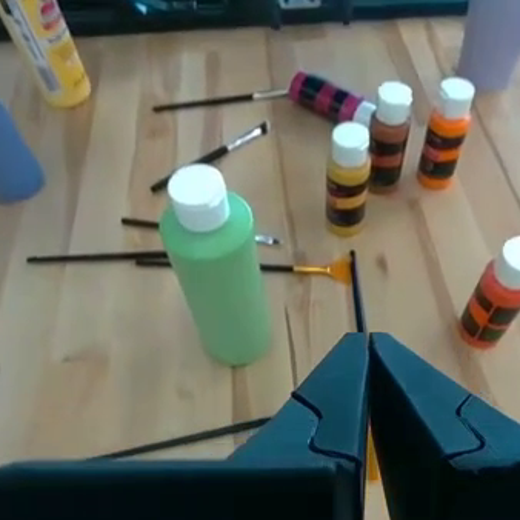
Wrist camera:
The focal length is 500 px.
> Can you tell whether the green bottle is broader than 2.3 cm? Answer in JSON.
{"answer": true}
